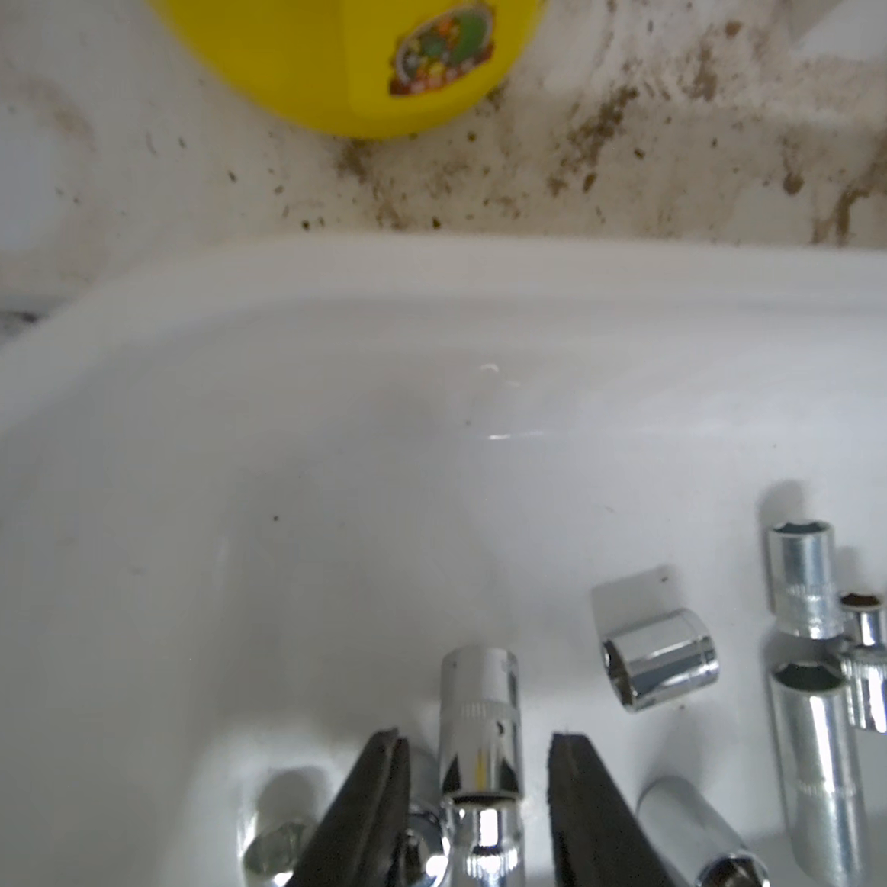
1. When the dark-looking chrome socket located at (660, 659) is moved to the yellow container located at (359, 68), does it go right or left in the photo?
left
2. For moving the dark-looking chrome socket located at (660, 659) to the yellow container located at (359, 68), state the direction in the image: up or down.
up
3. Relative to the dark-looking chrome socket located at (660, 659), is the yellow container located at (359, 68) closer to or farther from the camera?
closer
